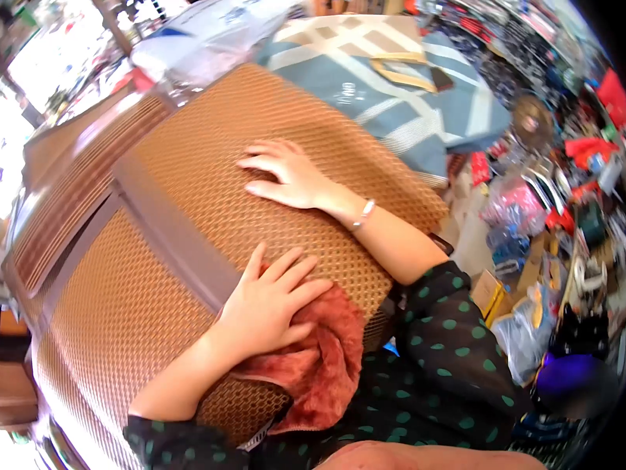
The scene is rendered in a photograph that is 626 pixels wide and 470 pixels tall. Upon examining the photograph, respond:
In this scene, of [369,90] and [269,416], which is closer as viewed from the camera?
[269,416]

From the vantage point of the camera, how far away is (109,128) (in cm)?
37.5

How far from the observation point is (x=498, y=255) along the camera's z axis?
1.452m

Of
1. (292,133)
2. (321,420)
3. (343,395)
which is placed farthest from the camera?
(292,133)

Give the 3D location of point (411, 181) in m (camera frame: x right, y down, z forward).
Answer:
(0.163, -0.086, 0.366)

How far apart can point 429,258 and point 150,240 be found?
0.407m

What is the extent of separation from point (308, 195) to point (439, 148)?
0.279 m

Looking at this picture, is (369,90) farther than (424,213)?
Yes

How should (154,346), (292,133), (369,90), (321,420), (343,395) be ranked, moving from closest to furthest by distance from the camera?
(321,420)
(343,395)
(154,346)
(292,133)
(369,90)

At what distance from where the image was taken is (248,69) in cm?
39.9

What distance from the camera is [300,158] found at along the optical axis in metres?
0.341

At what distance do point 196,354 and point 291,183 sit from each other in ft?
0.825

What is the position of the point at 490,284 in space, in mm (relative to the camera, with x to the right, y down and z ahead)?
(999, 264, 1052)

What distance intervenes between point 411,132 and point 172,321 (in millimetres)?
506

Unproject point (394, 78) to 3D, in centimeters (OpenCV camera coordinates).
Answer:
(19.9, -35.9, 44.9)

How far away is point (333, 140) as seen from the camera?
39.1 cm

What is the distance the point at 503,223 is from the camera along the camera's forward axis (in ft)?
4.509

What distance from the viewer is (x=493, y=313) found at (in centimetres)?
97.6

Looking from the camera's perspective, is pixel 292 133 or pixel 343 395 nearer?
pixel 343 395

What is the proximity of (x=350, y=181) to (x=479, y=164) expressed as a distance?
0.965 metres

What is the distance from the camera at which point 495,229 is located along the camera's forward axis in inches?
57.95

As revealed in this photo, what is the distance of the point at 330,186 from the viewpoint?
0.336 meters

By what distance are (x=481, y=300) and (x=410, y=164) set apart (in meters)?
1.064
